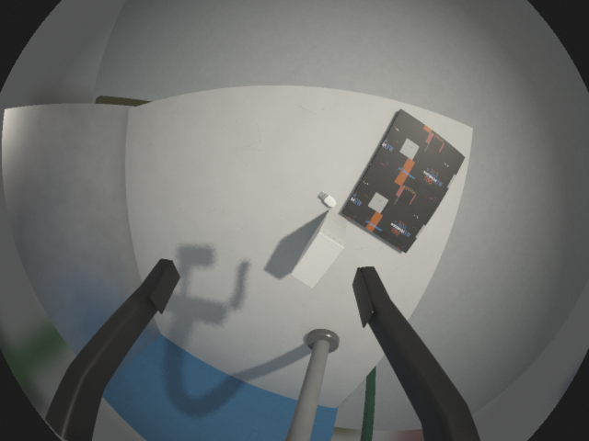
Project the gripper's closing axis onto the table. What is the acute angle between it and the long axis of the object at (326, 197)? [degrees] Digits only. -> 39
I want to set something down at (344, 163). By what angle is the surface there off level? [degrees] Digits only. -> 0
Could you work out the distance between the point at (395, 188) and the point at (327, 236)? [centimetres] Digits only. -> 17
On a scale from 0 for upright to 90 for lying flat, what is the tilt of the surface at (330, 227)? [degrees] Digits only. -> 0
